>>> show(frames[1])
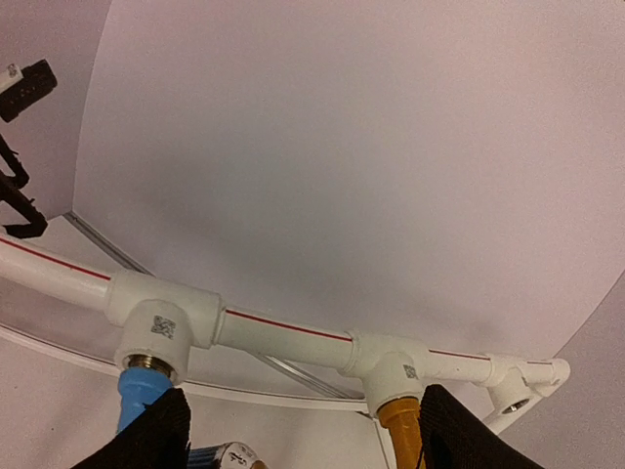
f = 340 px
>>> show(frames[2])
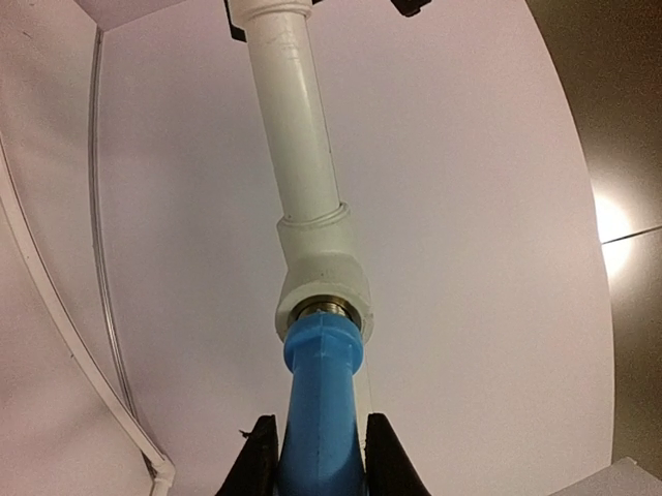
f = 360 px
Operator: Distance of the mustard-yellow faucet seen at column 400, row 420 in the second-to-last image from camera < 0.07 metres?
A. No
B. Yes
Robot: A. No
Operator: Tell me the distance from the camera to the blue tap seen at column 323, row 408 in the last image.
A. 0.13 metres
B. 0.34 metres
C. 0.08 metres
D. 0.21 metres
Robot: C. 0.08 metres
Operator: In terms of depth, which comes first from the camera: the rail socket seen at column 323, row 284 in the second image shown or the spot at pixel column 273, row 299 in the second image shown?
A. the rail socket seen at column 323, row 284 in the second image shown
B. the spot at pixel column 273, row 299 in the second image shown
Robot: A. the rail socket seen at column 323, row 284 in the second image shown
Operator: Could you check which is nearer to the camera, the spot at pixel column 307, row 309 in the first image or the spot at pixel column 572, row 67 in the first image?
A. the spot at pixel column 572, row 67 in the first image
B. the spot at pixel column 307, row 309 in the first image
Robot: A. the spot at pixel column 572, row 67 in the first image
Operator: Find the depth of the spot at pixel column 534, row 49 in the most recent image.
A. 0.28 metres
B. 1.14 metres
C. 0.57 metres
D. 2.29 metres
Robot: C. 0.57 metres
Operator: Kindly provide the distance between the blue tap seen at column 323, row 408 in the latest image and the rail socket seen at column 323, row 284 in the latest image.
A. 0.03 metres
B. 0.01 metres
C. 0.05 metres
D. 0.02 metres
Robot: C. 0.05 metres
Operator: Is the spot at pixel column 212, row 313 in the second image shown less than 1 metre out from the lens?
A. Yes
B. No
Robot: A. Yes
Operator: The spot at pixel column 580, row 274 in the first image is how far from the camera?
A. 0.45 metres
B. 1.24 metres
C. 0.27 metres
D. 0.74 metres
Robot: A. 0.45 metres
